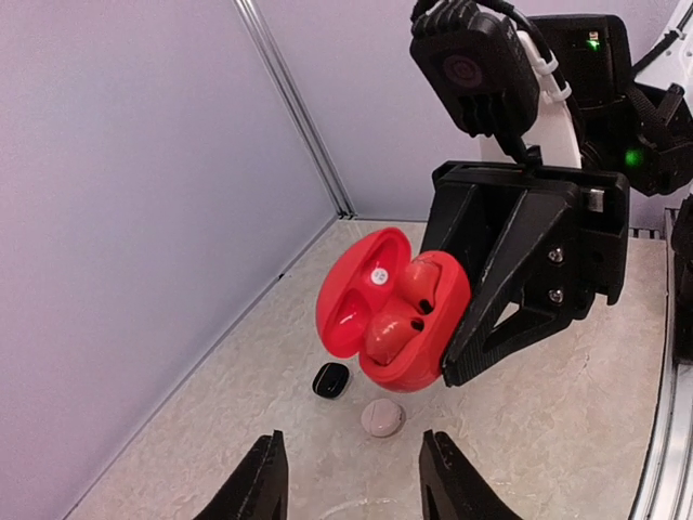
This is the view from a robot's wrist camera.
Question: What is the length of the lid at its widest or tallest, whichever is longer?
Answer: approx. 4.5 cm

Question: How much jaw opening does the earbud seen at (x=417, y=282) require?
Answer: approx. 1.2 cm

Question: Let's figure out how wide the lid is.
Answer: approx. 2.1 cm

